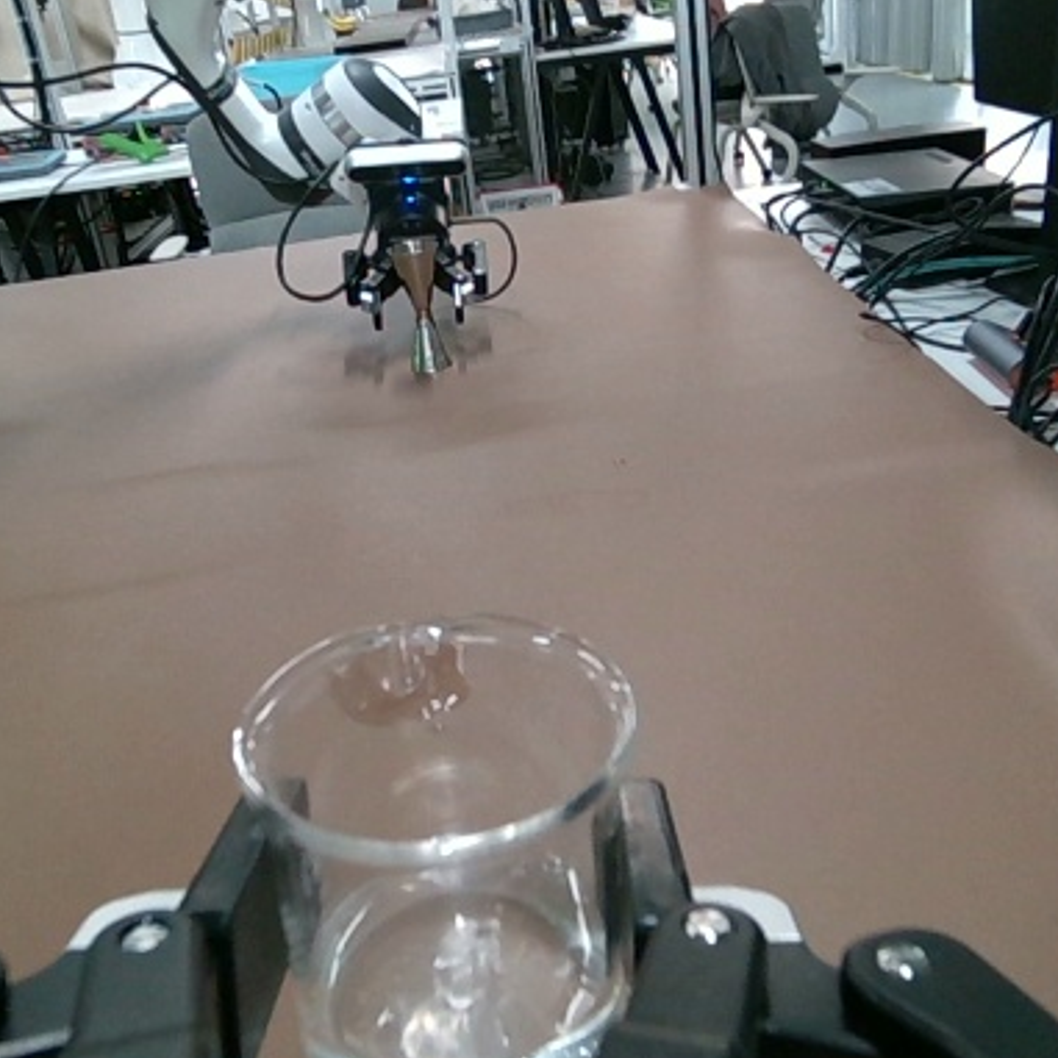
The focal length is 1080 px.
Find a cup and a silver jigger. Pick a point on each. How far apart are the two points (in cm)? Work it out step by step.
Cup: at (426, 765), depth ≈ 16.1 cm
Silver jigger: at (415, 254), depth ≈ 96.6 cm
Difference across the image ≈ 23.1 cm
Depth difference = 96.6 − 16.1 = 80.5 cm
Distance = √(difference across the image² + depth difference²) = √(23.1² + 80.5²) = 83.7 cm
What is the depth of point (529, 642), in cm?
16.0
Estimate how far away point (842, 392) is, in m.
0.85
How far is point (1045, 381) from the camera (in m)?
0.79
